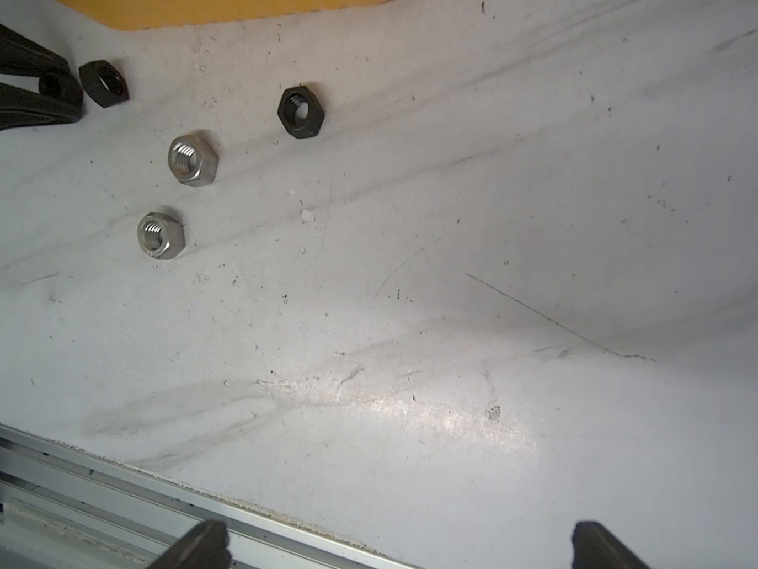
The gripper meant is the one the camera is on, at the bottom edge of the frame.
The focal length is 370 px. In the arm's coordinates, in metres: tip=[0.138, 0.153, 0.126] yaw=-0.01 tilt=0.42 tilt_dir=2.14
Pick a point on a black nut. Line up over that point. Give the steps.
Black nut: pixel (298, 96)
Where the gripper would land: (452, 403)
Error right in the picture ≈ -0.084 m
Error up in the picture ≈ 0.153 m
Picture right, in the arm's axes = (cos(yaw), sin(yaw)) = (cos(-0.01), sin(-0.01)) = (1.000, -0.010)
Picture up, in the arm's axes = (-sin(yaw), cos(yaw)) = (0.010, 1.000)
Move = error right × picture right + error up × picture up = -0.084 × (1.000, -0.010) + 0.153 × (0.010, 1.000) = (-0.082, 0.154) m
New position = tip + move = (0.138, 0.153) + (-0.082, 0.154) = (0.056, 0.307) m
Distance to move = √((-0.082)² + 0.154²) = 0.174 m
Lined up to begin with (within 0.02 m)? 0.174 ≥ 0.02, so no
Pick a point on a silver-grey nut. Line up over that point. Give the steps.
Silver-grey nut: pixel (191, 156)
Where the gripper would land: (452, 403)
Error right in the picture ≈ -0.159 m
Error up in the picture ≈ 0.132 m
Picture right, in the arm's axes = (cos(yaw), sin(yaw)) = (cos(-0.01), sin(-0.01)) = (1.000, -0.010)
Picture up, in the arm's axes = (-sin(yaw), cos(yaw)) = (0.010, 1.000)
Move = error right × picture right + error up × picture up = -0.159 × (1.000, -0.010) + 0.132 × (0.010, 1.000) = (-0.158, 0.134) m
New position = tip + move = (0.138, 0.153) + (-0.158, 0.134) = (-0.020, 0.287) m
Distance to move = √((-0.158)² + 0.134²) = 0.207 m
Lined up to begin with (within 0.02 m)? 0.207 ≥ 0.02, so no
